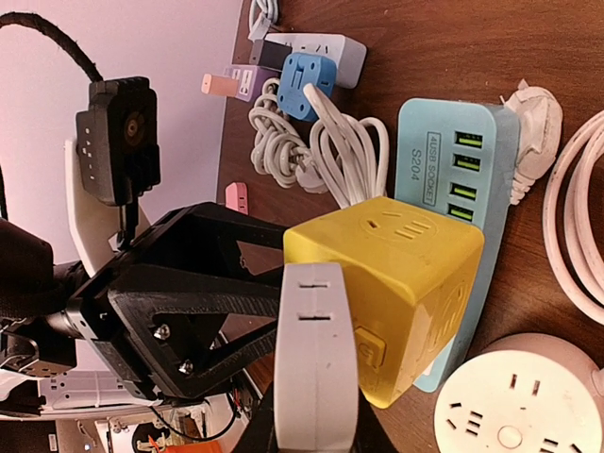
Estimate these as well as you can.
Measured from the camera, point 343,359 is 7.1 centimetres away.
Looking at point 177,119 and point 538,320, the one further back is point 177,119.
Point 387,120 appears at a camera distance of 22.9 centimetres.
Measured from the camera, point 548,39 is 11.8 centimetres away.
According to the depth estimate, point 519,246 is 14.7 centimetres from the camera.
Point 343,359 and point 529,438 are 12.8 centimetres apart.
